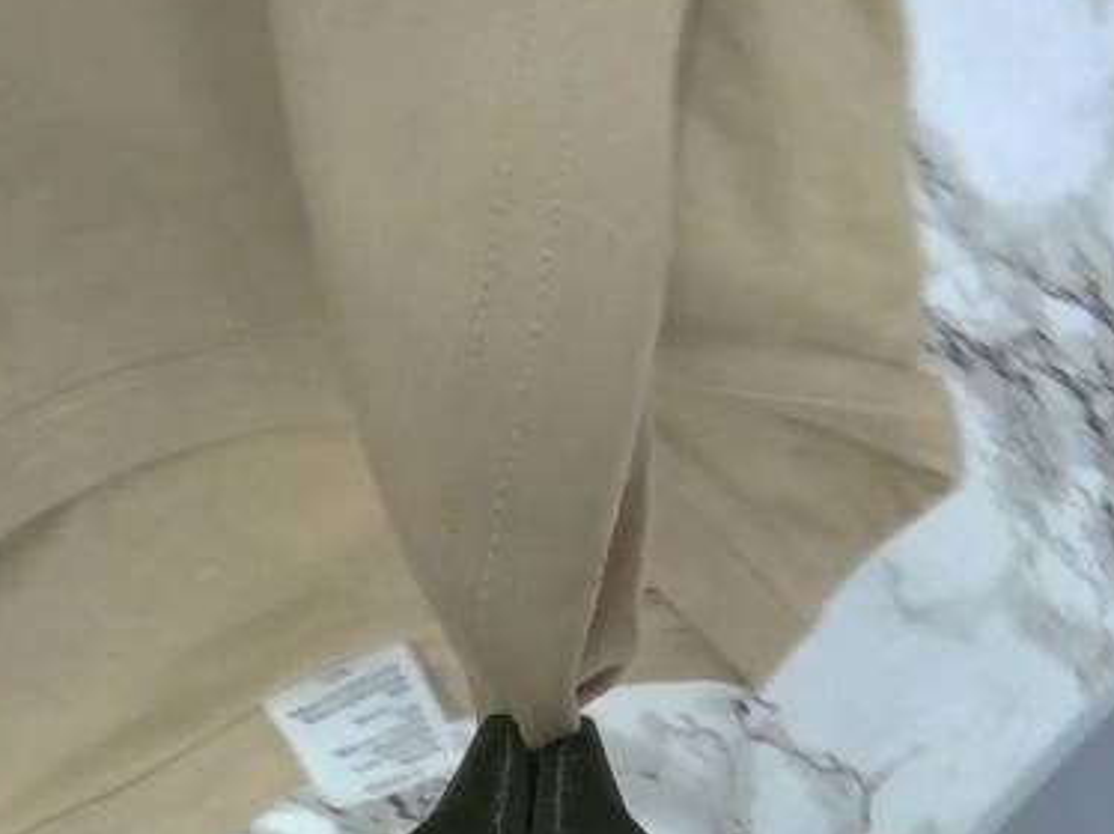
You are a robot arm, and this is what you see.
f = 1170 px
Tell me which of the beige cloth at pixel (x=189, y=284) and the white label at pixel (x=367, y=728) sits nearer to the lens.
The beige cloth

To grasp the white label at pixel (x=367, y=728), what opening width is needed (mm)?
32 millimetres

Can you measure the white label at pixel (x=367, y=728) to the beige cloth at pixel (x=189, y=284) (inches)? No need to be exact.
4 inches

